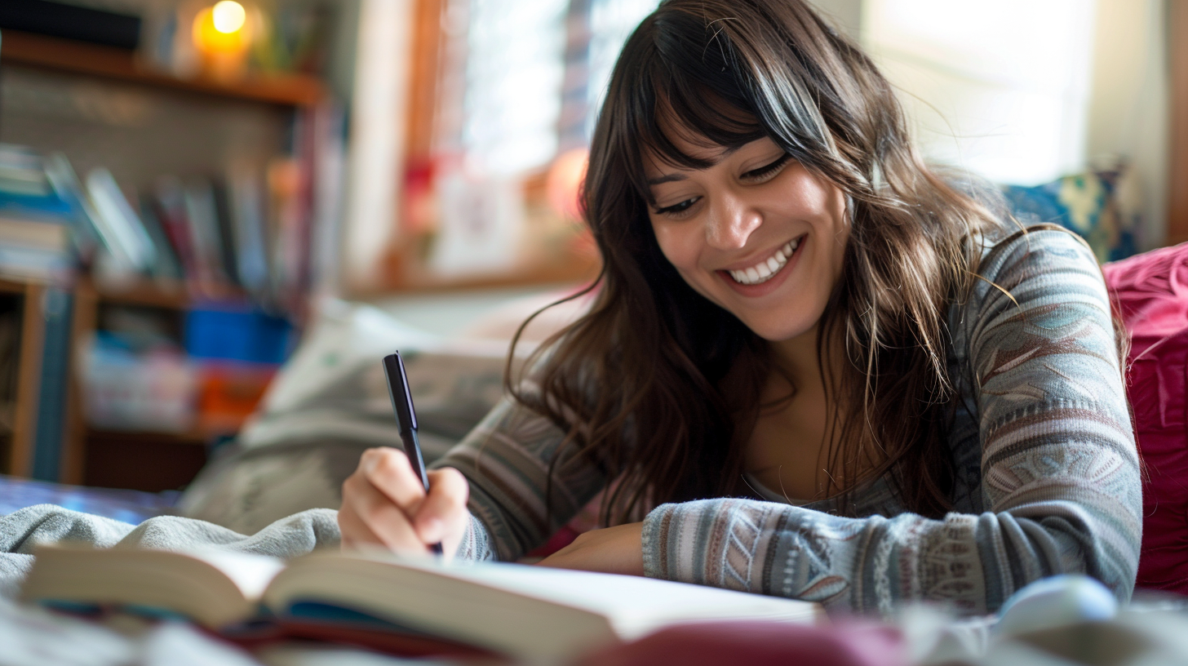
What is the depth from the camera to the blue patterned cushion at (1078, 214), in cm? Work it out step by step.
Edge pixels: (1002, 189), (1135, 251)
Actual size parallel to the image plane ≈ 17.4 cm
Size in the image = √((1135 - 1002)² + (251 - 189)²) = 147 px
Focal length ≈ 970 px
Depth = focal length · actual size / size in the image = 970 · 17.4 / 147 = 114.8 cm
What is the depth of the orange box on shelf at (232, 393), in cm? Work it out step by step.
Edge pixels: (198, 371), (277, 371)
Actual size parallel to the image plane ≈ 20.3 cm
Size in the image = 277 - 198 = 79 px
Depth = focal length · actual size / size in the image = 970 · 20.3 / 79 = 249.3 cm
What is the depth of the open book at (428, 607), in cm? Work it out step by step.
Edge pixels: (45, 547), (796, 617)
Actual size parallel to the image plane ≈ 35.1 cm
Size in the image = √((796 - 45)² + (617 - 547)²) = 754 px
Depth = focal length · actual size / size in the image = 970 · 35.1 / 754 = 45.2 cm
